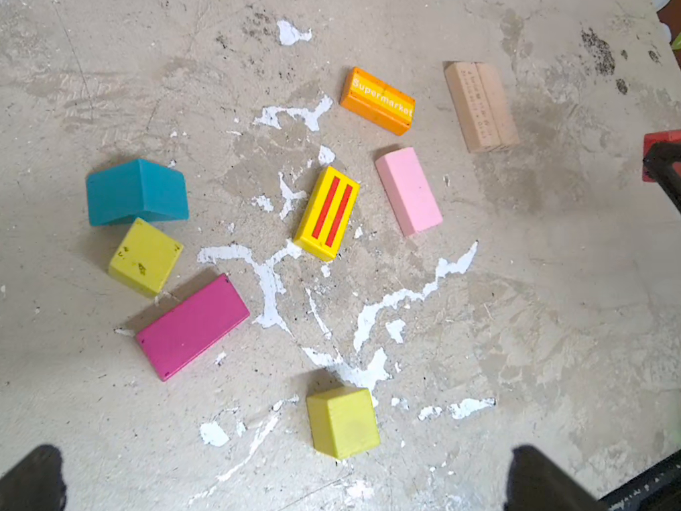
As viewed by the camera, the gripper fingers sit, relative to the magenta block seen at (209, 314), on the right.
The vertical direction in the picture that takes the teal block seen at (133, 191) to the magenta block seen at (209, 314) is down.
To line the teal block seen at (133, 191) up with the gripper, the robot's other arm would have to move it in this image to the right.
